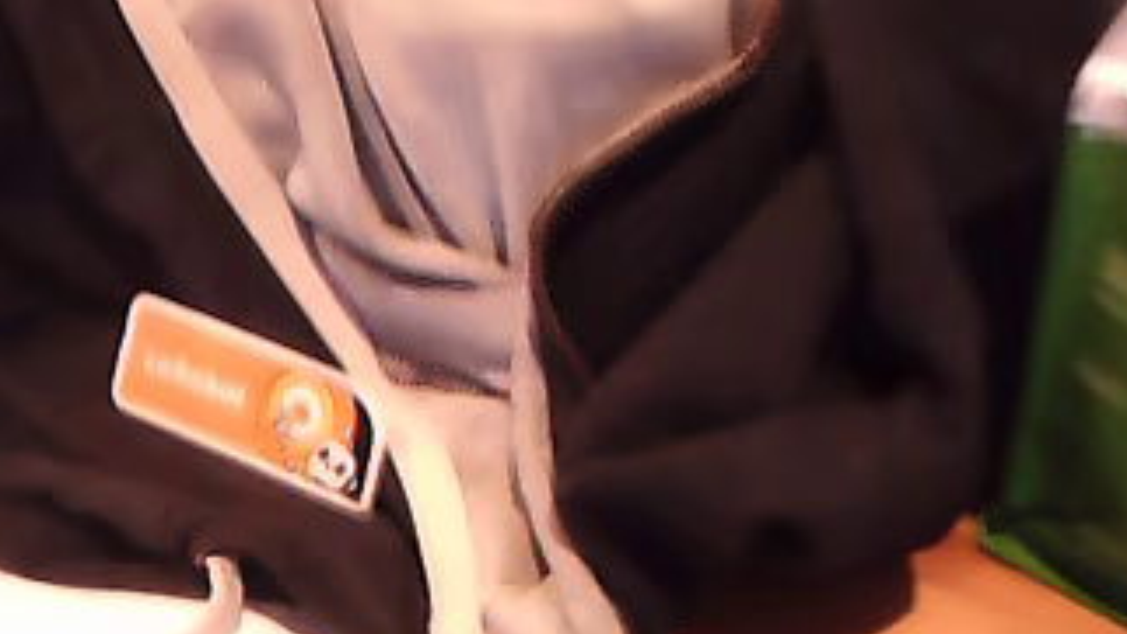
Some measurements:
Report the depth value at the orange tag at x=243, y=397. That's 46.5 cm.
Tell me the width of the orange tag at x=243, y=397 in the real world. 3.7 cm or so.
